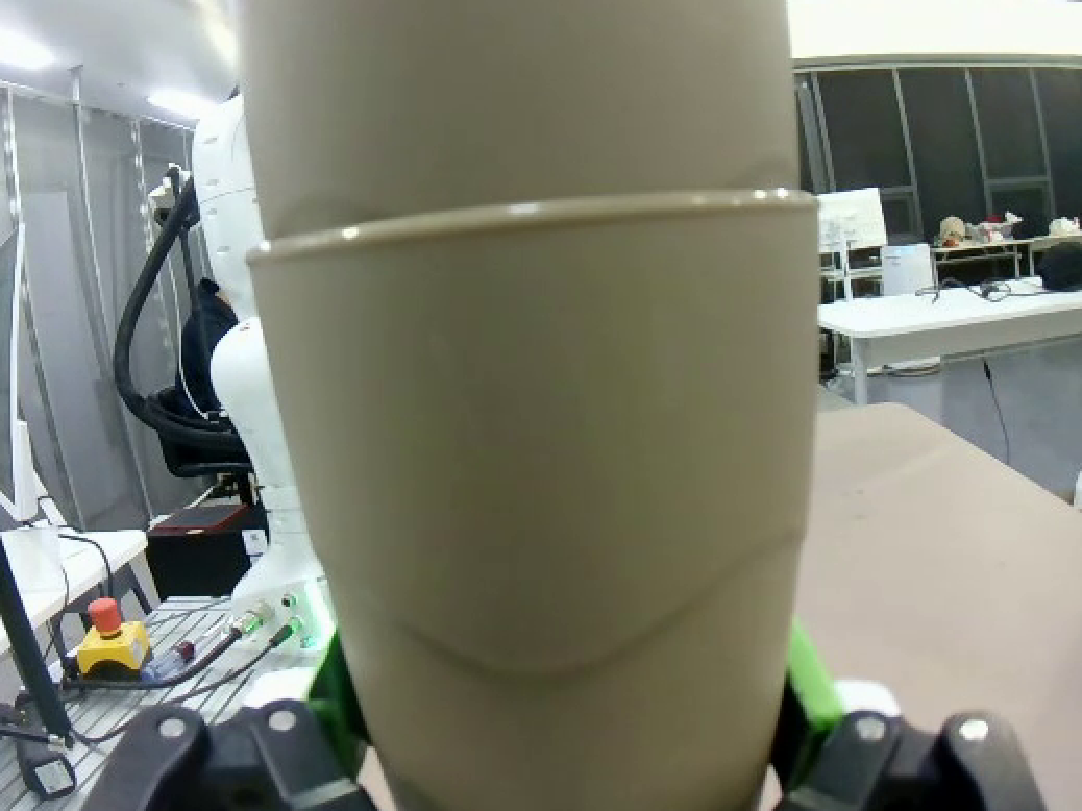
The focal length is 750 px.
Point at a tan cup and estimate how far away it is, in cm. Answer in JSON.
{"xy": [547, 403], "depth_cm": 6.5}
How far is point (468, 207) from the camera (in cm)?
6.3
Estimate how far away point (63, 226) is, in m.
4.015
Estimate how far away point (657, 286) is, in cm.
6.3
